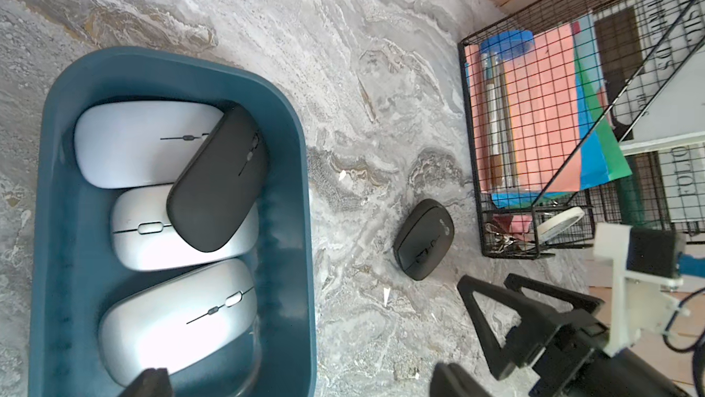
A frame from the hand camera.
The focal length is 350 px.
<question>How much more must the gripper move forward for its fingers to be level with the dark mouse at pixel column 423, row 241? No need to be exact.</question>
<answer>I'd say 25 cm.</answer>
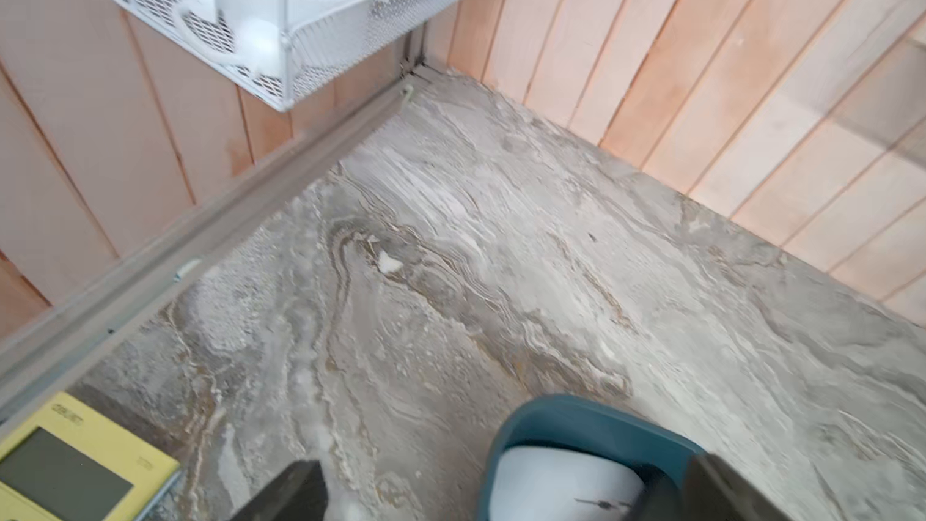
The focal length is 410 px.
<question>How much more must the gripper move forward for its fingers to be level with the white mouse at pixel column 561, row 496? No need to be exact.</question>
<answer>I'd say 10 cm.</answer>
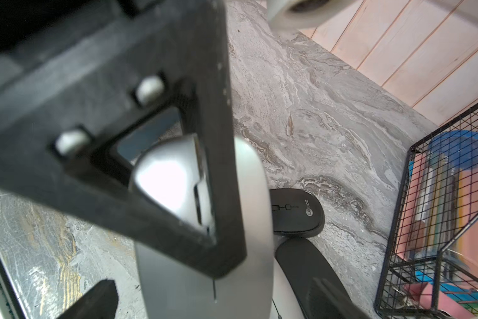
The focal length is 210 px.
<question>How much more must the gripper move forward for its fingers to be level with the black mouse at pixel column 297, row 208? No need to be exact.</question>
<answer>I'd say 16 cm.</answer>
